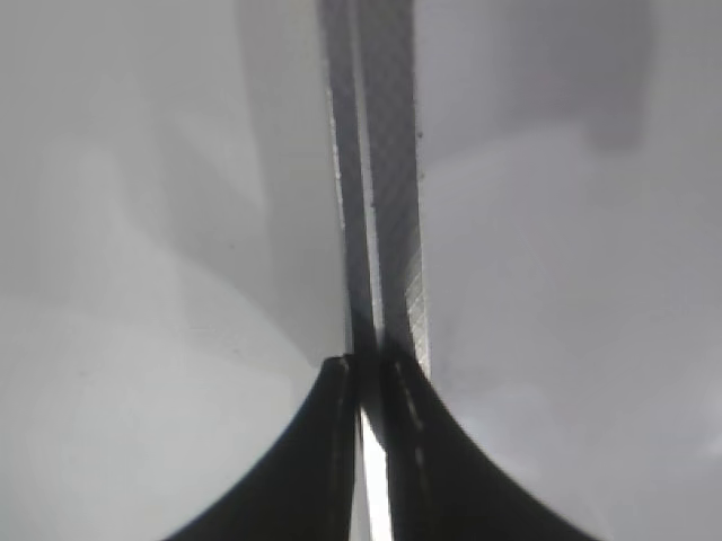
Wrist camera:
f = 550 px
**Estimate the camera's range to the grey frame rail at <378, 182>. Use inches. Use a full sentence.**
From the viewpoint of this photo, the grey frame rail at <378, 182> is 4.7 inches away.

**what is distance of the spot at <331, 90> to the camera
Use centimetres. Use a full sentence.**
The spot at <331, 90> is at a depth of 11.4 centimetres.

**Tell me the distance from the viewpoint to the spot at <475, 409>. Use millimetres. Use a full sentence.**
The camera is separated from the spot at <475, 409> by 138 millimetres.

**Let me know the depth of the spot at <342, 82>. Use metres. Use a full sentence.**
Along the camera's viewing axis, the spot at <342, 82> is 0.113 metres out.

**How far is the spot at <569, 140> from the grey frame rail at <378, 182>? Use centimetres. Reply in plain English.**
Straight-line distance, the spot at <569, 140> to the grey frame rail at <378, 182>: 4.2 centimetres.

